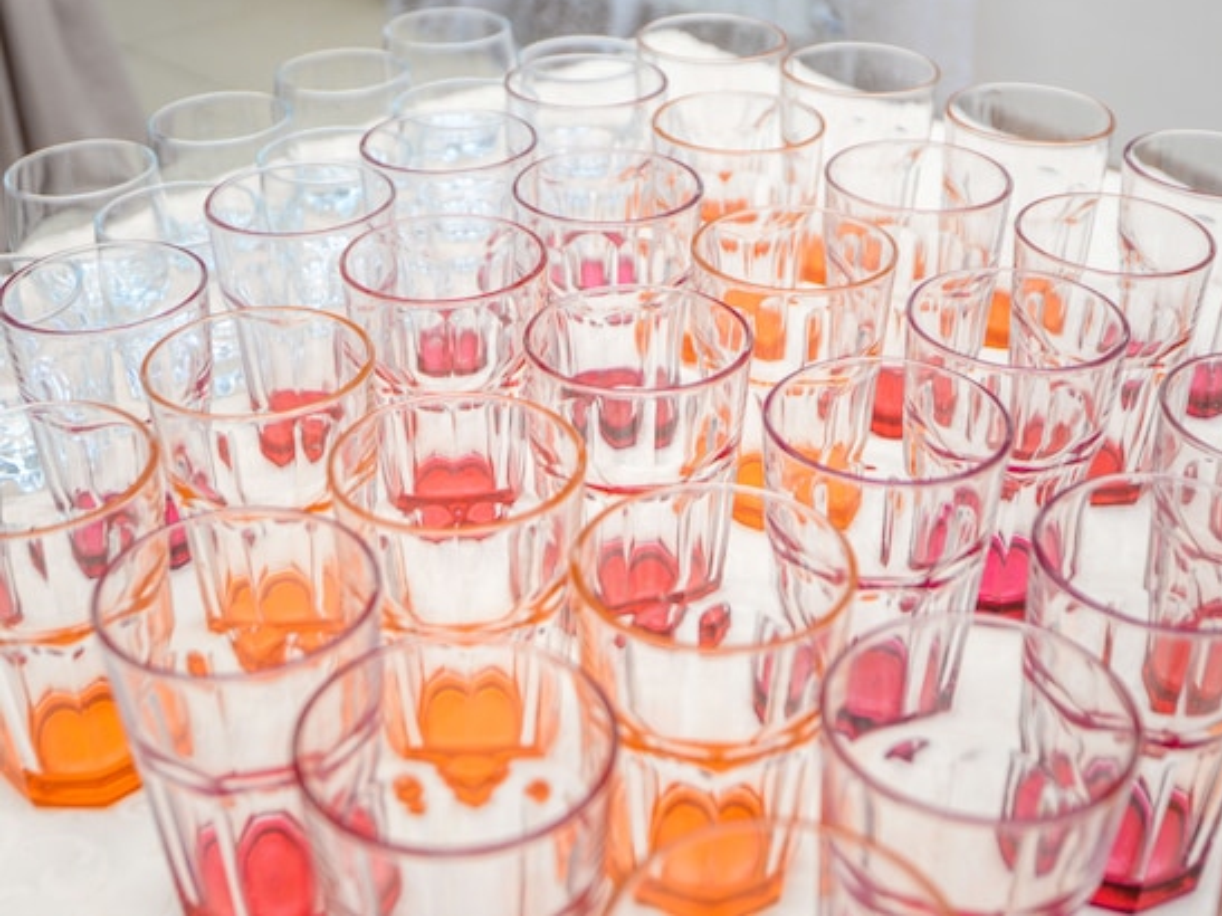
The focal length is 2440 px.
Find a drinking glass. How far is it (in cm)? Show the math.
Pixel: (1173, 649)
Edges: (1165, 474), (1182, 894)
Span in pixels = √((1182 - 1165)² + (894 - 474)²) = 420 px
Actual span ≈ 12.2 cm
Depth = focal length × actual span / span in pixels = 2440 × 12.2 / 420 = 70.9 cm
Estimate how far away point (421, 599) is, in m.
0.720
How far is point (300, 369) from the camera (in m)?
0.838
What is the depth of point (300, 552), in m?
0.718
